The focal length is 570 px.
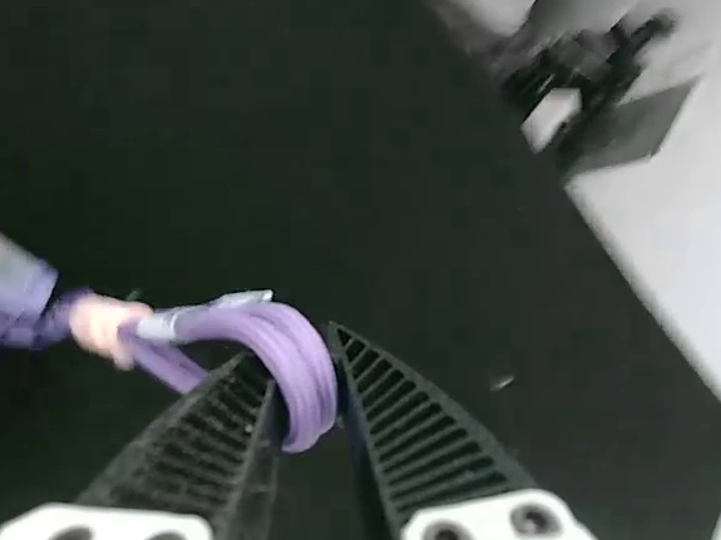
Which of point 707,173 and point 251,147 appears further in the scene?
point 707,173

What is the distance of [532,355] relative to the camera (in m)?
0.428

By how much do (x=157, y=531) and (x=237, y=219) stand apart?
27.0cm

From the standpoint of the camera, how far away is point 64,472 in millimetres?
279

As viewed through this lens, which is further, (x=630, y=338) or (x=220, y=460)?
(x=630, y=338)

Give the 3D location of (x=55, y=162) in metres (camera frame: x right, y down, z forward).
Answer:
(-0.155, -0.055, 0.291)

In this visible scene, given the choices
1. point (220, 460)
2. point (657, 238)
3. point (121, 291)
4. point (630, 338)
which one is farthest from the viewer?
point (657, 238)

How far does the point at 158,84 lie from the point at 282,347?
0.850ft

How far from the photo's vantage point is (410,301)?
38.3 cm

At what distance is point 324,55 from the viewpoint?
372 mm

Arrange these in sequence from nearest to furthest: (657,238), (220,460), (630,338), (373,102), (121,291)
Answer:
(220,460) → (121,291) → (373,102) → (630,338) → (657,238)

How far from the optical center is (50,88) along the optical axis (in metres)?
0.293

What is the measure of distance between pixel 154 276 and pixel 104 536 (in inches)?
9.81

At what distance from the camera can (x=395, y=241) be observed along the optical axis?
1.253ft

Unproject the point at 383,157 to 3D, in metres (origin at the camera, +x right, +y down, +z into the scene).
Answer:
(0.015, -0.077, 0.385)

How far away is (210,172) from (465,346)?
0.683 feet

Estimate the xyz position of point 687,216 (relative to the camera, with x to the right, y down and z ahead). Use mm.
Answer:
(495, -82, 860)

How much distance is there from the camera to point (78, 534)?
0.075 meters

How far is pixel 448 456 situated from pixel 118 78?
29.4cm

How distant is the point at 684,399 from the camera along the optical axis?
0.508 meters

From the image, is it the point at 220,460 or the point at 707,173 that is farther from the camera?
the point at 707,173

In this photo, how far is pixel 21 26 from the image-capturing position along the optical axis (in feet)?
0.951

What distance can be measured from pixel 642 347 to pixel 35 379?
0.452 m
